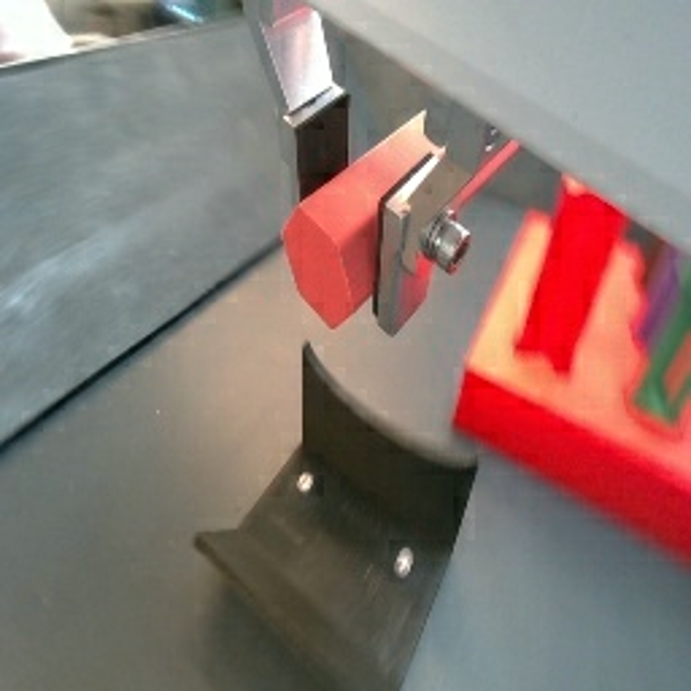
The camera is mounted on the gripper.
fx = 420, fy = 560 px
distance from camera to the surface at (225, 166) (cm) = 46.4
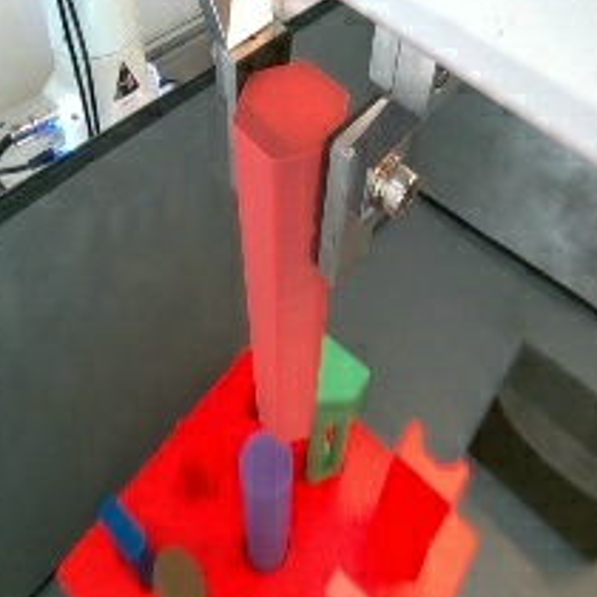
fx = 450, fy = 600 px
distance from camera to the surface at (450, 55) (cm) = 7.3
